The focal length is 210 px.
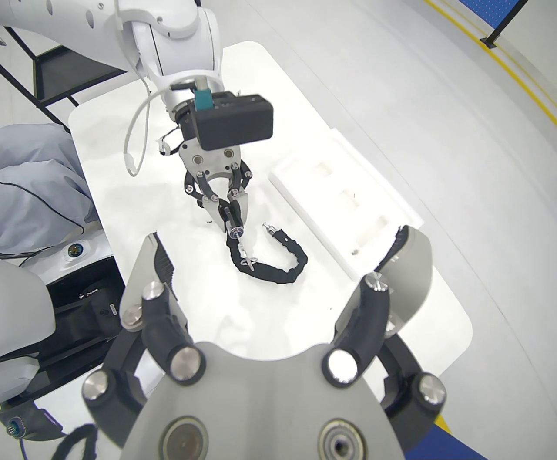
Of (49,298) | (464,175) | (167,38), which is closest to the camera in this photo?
(167,38)

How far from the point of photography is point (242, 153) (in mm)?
518

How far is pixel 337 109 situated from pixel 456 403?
1.704m

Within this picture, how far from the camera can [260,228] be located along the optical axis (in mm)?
469

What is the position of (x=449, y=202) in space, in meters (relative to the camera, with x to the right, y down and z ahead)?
(1.041, -0.108, 1.182)

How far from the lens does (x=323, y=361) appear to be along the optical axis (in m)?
0.058

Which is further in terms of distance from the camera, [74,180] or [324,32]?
[324,32]

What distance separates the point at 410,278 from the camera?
7.8 cm

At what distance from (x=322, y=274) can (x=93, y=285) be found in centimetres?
76.5

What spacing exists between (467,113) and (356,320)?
2.081 meters

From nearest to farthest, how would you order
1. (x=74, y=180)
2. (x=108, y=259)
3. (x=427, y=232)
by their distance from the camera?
(x=74, y=180) < (x=108, y=259) < (x=427, y=232)

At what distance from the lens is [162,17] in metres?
0.197

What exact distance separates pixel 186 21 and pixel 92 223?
72.6cm

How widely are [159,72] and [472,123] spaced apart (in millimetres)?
1993

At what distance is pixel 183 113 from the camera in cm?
24.7

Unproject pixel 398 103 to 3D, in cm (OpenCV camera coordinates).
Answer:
(84.9, -80.0, 136.5)

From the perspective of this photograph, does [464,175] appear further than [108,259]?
Yes

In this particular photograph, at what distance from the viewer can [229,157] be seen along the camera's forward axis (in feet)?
0.885

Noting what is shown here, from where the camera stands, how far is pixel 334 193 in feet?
1.543

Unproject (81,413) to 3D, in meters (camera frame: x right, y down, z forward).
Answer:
(-0.570, 0.572, 0.534)

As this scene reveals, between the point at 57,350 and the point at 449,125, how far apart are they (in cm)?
229.3

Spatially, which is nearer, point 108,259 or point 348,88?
point 108,259

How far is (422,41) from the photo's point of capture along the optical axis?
1583 mm
